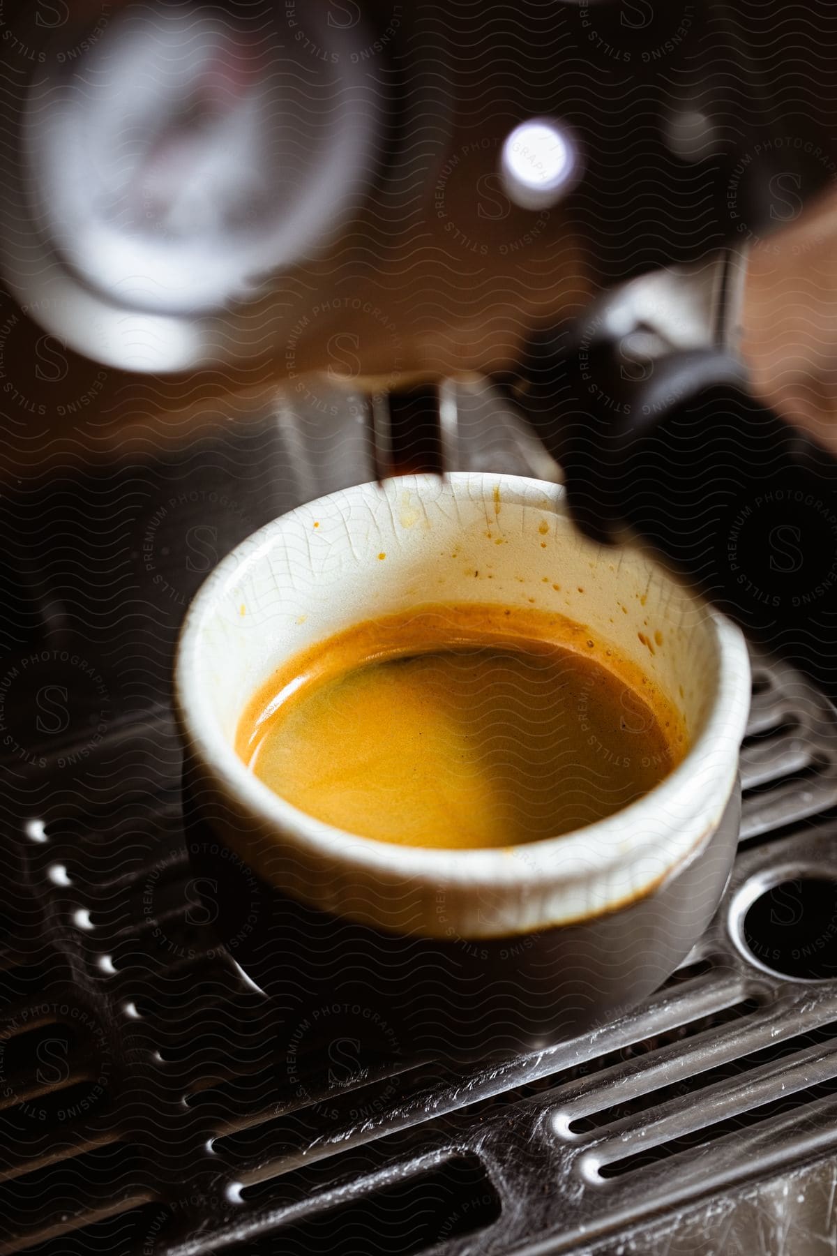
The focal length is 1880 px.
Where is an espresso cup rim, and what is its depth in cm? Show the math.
Location: (471, 864)
Edge pixels: (174, 693), (717, 814)
Size in pixels = √((717 − 174)² + (814 − 693)²) = 556 px
Real size ≈ 7.2 cm
Distance = focal length × real size ÷ size in pixels = 1880 × 7.2 ÷ 556 = 24.3 cm
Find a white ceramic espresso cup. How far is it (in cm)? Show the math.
Location: (462, 901)
Edge pixels: (312, 504), (602, 1017)
Size in pixels = √((602 − 312)² + (1017 − 504)²) = 589 px
Real size ≈ 7.9 cm
Distance = focal length × real size ÷ size in pixels = 1880 × 7.9 ÷ 589 = 25.2 cm
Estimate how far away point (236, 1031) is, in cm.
27.6
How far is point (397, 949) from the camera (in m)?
0.243
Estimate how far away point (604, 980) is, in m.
0.254
